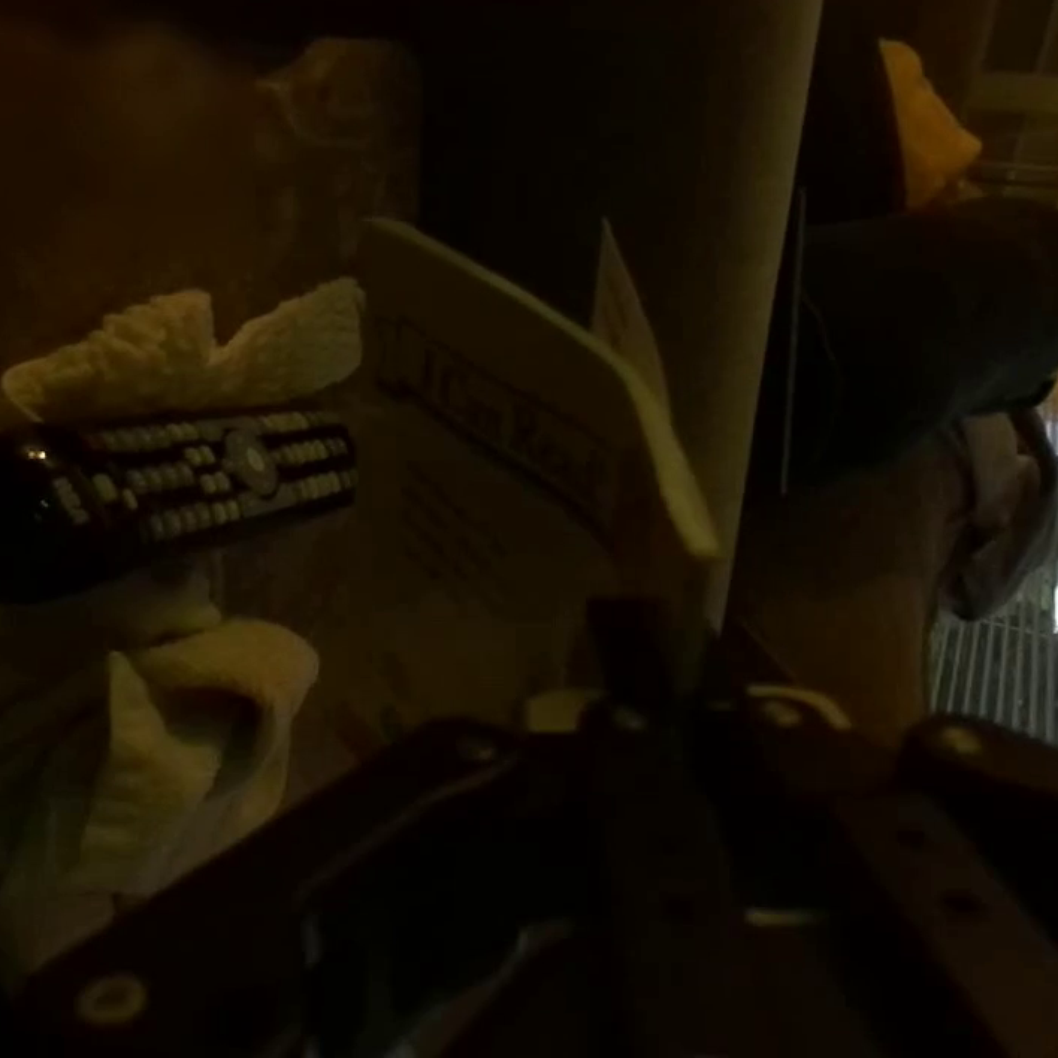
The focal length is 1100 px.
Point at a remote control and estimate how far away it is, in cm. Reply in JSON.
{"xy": [75, 502], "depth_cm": 29.8}
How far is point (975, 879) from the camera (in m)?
0.092
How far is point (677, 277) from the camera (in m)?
0.552
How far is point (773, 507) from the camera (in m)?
0.828
